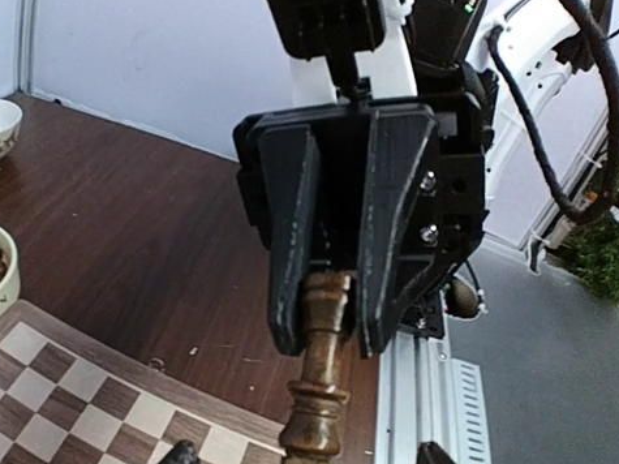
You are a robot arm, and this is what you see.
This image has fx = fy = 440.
Prompt: I want to know how far the spot at pixel column 72, row 89 is from the camera. I need it in mm. Reply in plain English.
Response: 722 millimetres from the camera.

Prompt: Where along the depth axis is the spot at pixel column 87, row 426, counting from the camera (mm)? Reply in plain English.
Response: Roughly 270 millimetres from the viewpoint.

Prompt: How far is the spot at pixel column 265, row 91 from where the picture was taken (mm)? Reply in plain English.
Response: That's 683 millimetres.

Prompt: Taking the spot at pixel column 445, row 249 as the closer one, how much farther is the spot at pixel column 390, row 429 (mm)? Reply in plain English.
Response: That's about 214 millimetres.

Prompt: Which is nearer in depth, the spot at pixel column 561, row 279 or the spot at pixel column 12, row 248? Reply in plain English.
Response: Closer: the spot at pixel column 12, row 248

Prompt: What's the 3D distance the spot at pixel column 390, row 429 to the spot at pixel column 12, row 248 (mm)? Reply in plain English.
Response: Around 401 millimetres, point to point.

